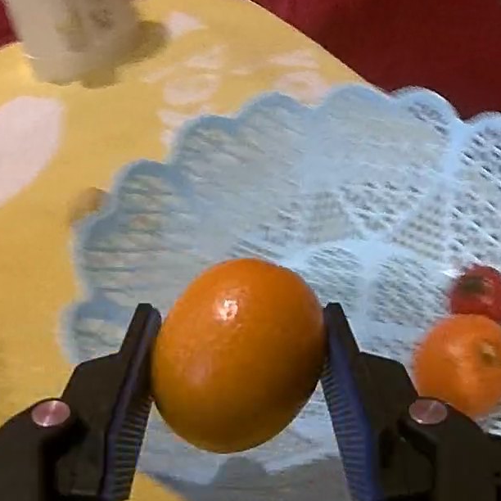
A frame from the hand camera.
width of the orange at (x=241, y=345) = 0.035 meters
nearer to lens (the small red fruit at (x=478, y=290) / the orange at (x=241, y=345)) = The orange
